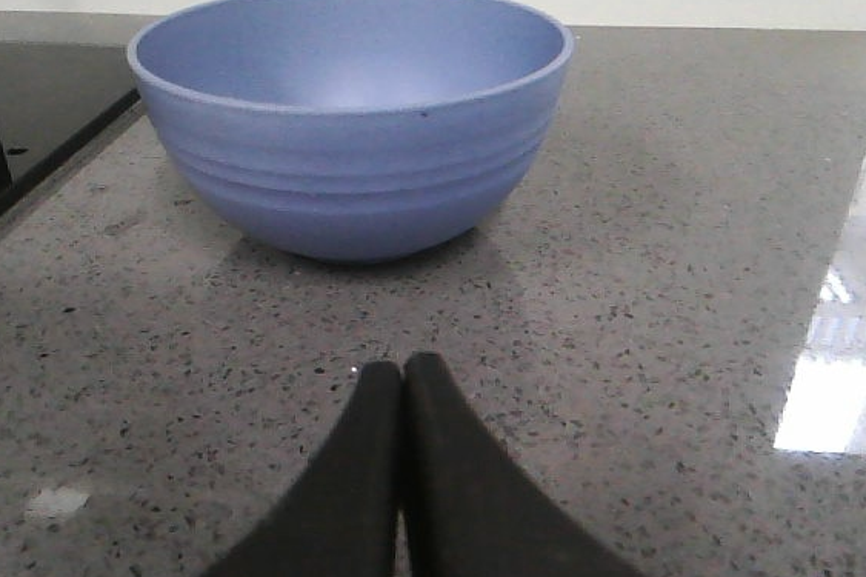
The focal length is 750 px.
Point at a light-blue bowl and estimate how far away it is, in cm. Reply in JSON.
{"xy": [351, 119], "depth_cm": 19.6}
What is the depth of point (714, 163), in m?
0.341
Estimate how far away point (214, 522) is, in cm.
17.3
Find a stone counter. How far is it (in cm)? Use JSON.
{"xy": [679, 317], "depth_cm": 24.0}
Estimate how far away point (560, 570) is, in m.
0.063
